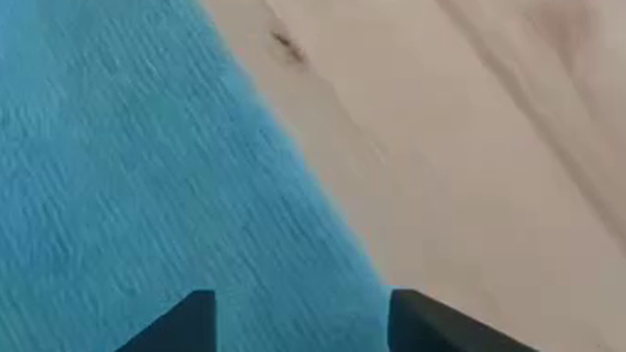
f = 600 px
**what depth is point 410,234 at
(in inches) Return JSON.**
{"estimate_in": 6.1}

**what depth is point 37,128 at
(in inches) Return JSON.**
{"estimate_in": 5.2}

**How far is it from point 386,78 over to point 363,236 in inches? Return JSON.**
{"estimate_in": 1.8}

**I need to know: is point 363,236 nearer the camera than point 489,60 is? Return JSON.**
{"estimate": true}

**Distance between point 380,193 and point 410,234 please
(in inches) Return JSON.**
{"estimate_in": 0.5}

